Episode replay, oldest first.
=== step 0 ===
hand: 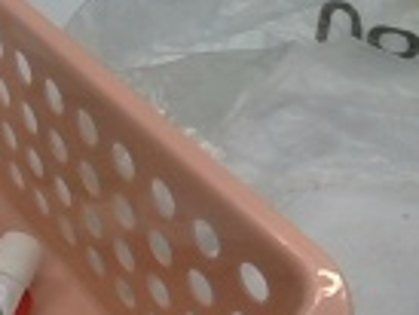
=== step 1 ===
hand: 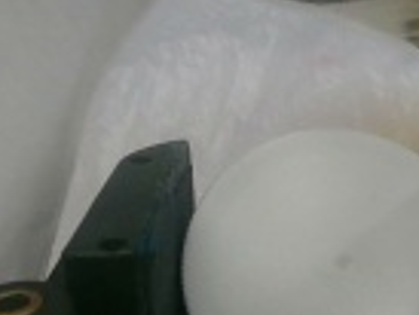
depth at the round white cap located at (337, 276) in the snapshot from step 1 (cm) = 9.0
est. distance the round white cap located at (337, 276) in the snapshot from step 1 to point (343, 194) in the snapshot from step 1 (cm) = 1.3
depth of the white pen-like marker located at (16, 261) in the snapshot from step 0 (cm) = 19.6
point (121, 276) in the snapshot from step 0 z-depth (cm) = 18.2
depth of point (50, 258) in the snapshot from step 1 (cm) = 16.5
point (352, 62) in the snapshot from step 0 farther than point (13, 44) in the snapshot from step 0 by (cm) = 13.2
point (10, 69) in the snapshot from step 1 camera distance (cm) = 20.2
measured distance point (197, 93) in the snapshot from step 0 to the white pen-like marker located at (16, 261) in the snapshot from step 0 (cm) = 12.2
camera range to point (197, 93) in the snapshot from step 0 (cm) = 29.1
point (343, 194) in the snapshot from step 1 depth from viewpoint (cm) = 9.6
